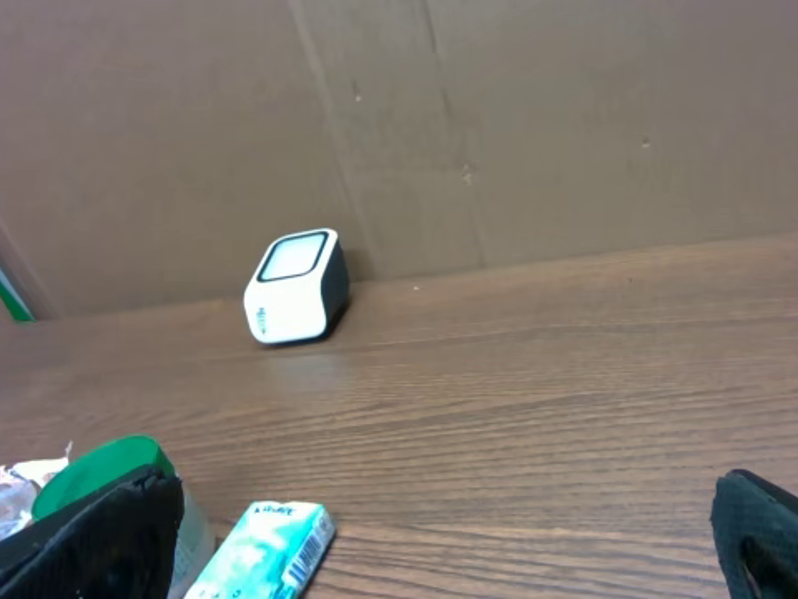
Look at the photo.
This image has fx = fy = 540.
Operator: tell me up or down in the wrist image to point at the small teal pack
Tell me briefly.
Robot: The answer is down.
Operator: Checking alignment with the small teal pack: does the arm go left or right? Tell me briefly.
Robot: Going by the photo, left.
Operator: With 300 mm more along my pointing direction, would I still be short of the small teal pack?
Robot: No
